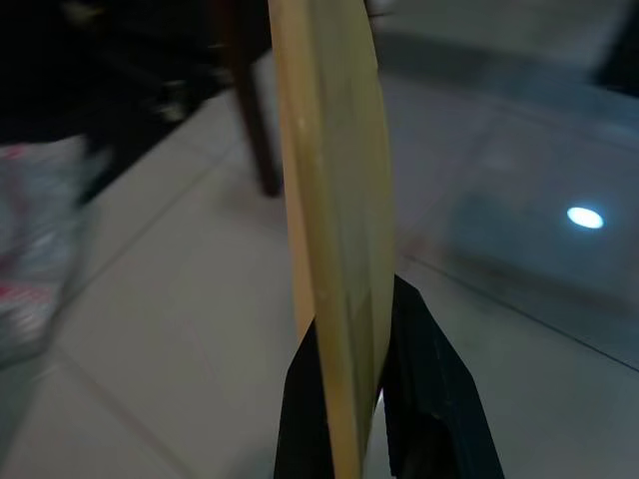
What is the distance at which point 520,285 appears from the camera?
862 millimetres

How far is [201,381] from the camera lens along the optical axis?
2.637 feet

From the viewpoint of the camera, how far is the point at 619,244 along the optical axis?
885mm

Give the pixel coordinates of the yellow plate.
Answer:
[334, 221]

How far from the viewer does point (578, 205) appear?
94.1cm

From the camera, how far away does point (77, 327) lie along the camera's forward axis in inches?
35.03

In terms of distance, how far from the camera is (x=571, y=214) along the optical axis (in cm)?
93.1

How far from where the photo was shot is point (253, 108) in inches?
33.53

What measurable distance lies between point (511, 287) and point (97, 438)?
0.883 meters

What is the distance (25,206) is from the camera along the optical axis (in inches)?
34.42

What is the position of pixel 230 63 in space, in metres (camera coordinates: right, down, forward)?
(-0.176, -0.332, 0.786)

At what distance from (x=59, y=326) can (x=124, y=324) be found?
15.5 cm

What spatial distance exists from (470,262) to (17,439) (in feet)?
3.241

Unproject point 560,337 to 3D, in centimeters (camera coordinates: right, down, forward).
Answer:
(47.9, 20.6, 81.5)

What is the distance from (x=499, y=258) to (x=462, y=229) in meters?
0.106
